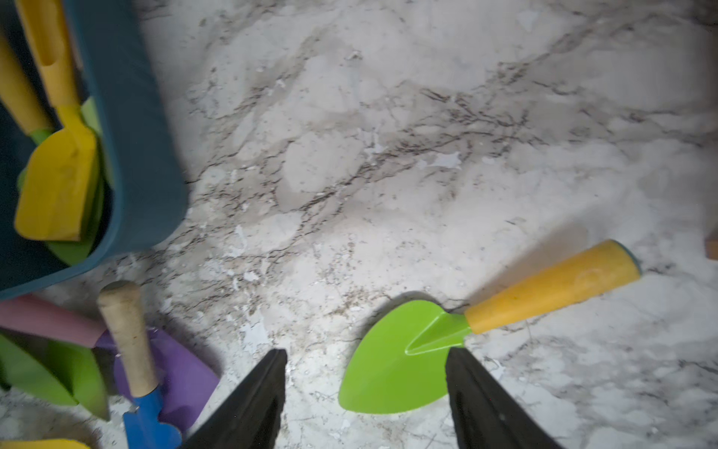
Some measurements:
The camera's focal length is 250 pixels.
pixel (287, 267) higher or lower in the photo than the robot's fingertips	higher
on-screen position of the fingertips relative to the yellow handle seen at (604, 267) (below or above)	below
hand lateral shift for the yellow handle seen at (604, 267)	14.5 centimeters right
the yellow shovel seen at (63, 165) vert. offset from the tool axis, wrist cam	3.7 centimeters up
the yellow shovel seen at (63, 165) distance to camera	19.9 centimeters
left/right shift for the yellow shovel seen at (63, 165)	23.7 centimeters left
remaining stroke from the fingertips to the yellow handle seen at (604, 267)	6.2 centimeters
